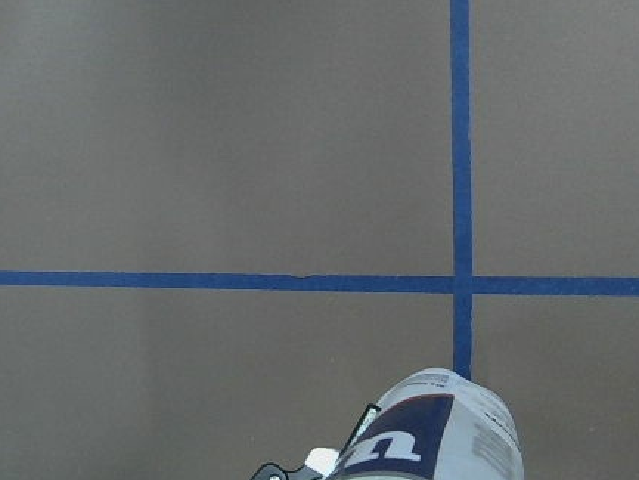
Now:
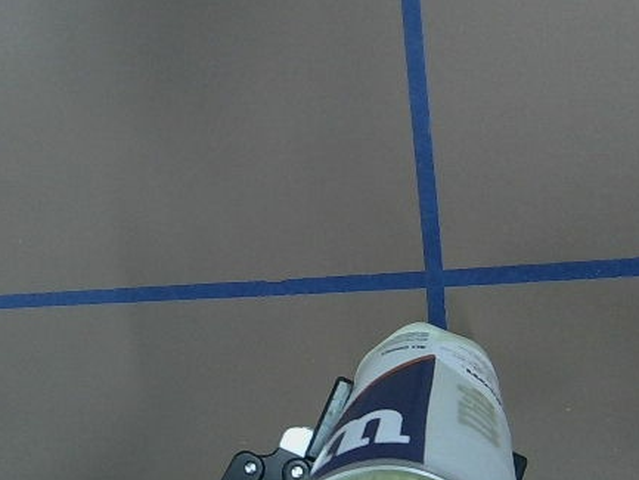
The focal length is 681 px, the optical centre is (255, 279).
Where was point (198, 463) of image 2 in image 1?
[204, 457]
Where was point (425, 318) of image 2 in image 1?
[450, 328]
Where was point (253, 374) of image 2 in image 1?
[269, 370]
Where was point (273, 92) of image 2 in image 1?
[316, 88]
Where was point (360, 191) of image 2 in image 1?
[395, 192]
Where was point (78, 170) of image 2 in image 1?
[115, 153]
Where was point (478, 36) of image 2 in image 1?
[526, 46]
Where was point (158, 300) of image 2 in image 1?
[180, 288]
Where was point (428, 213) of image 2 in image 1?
[462, 218]
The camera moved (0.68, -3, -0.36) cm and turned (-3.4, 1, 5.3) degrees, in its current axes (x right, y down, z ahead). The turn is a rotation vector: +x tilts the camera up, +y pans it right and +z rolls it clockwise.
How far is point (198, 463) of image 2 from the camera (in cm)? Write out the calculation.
Same point in image 1: (204, 457)
Lens distortion: small
Corrected for the turn = (204, 457) rotated by (3.4, -1, -5.3) degrees = (207, 419)
Shift in y = 419 - 463 = -44 px
Pixels from centre = 419 - 279 = 140 px
Depth = (focal length * move down - pixels from centre * move ahead) / shift = (681 * (-3) - 140 * (-0.36)) / (-44) = (-2043 - (-50.4)) / (-44) = -1992.6 / (-44) = 45.3 cm
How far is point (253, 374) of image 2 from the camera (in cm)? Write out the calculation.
Same point in image 1: (269, 370)
Lens distortion: small
Corrected for the turn = (269, 370) rotated by (3.4, -1, -5.3) degrees = (264, 328)
Shift in y = 328 - 374 = -46 px
Pixels from centre = 328 - 279 = 49 px
Depth = (focal length * move down - pixels from centre * move ahead) / shift = (681 * (-3) - 49 * (-0.36)) / (-46) = (-2043 - (-17.64)) / (-46) = -2025.36 / (-46) = 44.0 cm
